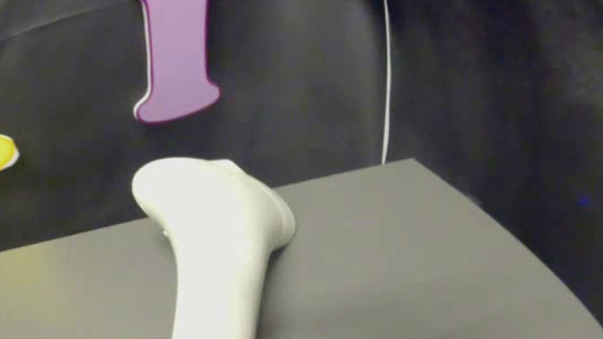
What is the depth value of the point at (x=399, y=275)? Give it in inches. 8.5 inches.
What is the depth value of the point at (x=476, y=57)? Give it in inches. 16.6 inches.
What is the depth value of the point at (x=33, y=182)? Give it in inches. 17.3 inches.
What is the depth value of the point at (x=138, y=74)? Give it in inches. 19.2 inches.
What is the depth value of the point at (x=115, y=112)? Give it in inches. 19.3 inches.
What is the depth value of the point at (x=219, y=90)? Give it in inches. 22.4 inches.
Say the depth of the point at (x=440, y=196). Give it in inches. 12.2 inches.
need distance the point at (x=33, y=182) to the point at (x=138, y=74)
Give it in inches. 10.0 inches.
